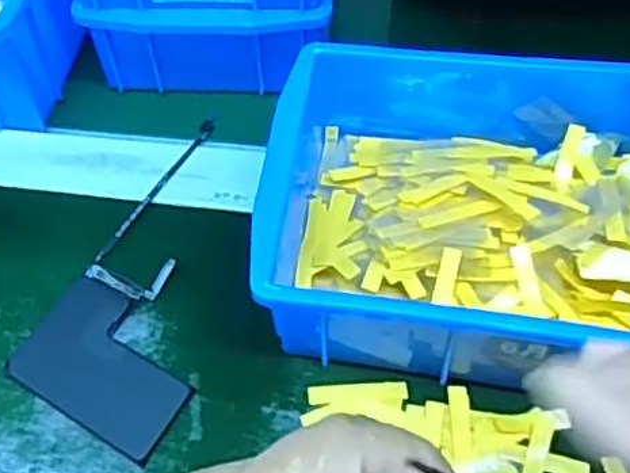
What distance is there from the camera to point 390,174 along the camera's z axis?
360mm

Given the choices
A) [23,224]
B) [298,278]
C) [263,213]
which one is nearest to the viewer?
[263,213]

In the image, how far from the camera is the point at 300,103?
334mm

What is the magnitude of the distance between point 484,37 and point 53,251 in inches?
11.74

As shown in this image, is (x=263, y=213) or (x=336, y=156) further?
(x=336, y=156)

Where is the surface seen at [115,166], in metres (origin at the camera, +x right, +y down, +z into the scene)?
(-0.104, -0.037, 0.397)

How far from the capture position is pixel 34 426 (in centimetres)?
32.1

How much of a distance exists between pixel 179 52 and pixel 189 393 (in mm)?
177

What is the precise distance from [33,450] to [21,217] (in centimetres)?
11.9

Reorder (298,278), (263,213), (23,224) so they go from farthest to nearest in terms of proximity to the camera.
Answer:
(23,224)
(298,278)
(263,213)

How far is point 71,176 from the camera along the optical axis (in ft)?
1.296

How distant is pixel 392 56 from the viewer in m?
0.377

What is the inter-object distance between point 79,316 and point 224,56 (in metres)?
0.153

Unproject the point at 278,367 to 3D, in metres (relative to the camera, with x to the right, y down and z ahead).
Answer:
(-0.016, 0.055, 0.339)

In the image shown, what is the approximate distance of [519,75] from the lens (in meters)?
0.377

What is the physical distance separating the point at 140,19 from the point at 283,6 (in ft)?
0.242

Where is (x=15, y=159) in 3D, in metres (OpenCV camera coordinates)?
(-0.161, -0.041, 0.404)

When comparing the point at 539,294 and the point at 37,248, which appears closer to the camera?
the point at 539,294

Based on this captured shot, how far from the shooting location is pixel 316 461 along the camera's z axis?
174 millimetres

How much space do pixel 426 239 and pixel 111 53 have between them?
19.4cm

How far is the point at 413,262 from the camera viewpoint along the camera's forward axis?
0.332 m

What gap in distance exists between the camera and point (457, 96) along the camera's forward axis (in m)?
0.385
